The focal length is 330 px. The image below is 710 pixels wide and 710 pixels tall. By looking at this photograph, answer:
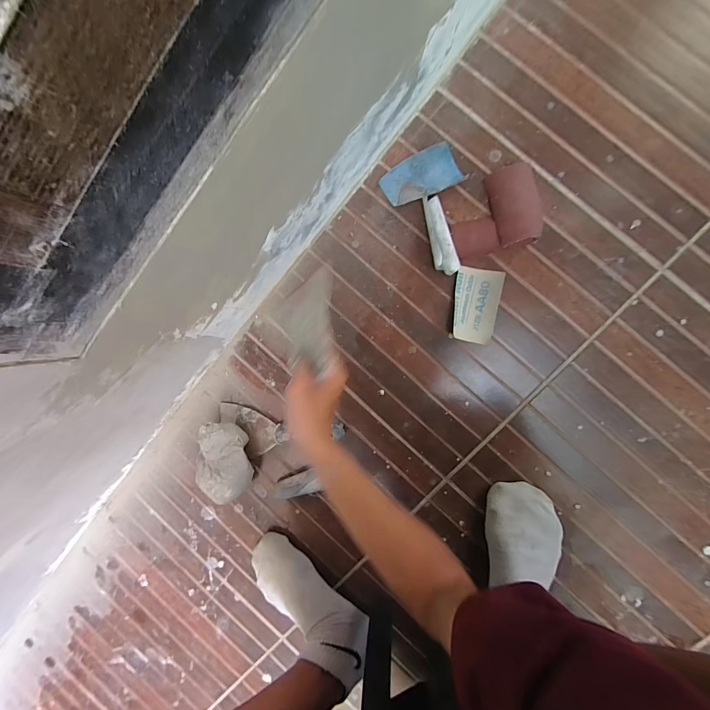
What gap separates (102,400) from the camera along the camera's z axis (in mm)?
361

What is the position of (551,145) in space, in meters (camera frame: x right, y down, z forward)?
(0.258, -0.276, 0.428)

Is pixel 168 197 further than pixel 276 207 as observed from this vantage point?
No

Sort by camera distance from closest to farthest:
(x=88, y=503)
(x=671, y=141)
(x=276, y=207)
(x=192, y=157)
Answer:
1. (x=192, y=157)
2. (x=276, y=207)
3. (x=671, y=141)
4. (x=88, y=503)

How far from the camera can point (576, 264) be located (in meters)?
0.431

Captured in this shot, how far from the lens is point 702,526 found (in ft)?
1.419

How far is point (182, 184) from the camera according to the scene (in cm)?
24.7

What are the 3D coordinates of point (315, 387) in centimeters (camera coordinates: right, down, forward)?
(-4.3, 3.5, 35.0)

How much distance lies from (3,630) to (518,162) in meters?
1.176

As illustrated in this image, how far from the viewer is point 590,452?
454 mm

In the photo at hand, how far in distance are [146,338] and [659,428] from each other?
64.4cm

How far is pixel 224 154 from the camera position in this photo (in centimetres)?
25.7

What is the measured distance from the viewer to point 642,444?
17.25 inches

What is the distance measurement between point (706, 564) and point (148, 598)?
86.4 centimetres

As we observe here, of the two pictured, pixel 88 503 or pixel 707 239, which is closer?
pixel 707 239

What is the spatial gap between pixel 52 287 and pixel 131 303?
0.069m

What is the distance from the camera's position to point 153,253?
271 mm

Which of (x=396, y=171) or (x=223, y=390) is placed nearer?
(x=396, y=171)

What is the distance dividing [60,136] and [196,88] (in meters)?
0.084

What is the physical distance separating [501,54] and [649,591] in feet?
2.463

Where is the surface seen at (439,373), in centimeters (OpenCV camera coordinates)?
(12.3, 2.7, 47.6)

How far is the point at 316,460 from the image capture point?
356 millimetres

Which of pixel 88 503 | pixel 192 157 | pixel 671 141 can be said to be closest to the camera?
pixel 192 157
